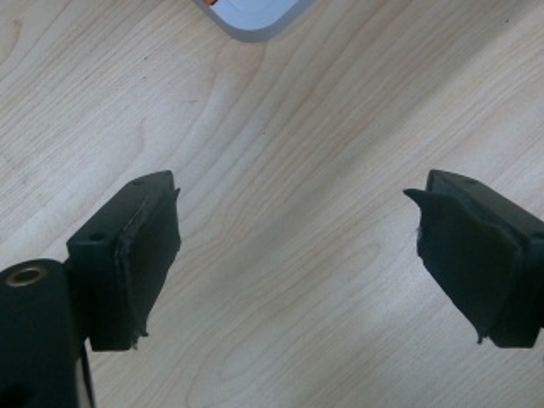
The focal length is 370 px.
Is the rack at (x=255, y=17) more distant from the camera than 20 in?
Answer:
No
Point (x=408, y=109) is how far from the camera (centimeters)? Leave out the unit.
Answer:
19.2
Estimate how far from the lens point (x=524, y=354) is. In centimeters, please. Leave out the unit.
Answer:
17.6
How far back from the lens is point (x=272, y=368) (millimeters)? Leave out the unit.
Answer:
184
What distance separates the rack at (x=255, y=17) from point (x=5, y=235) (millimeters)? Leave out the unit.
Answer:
179
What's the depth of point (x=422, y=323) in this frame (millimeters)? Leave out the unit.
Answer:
181
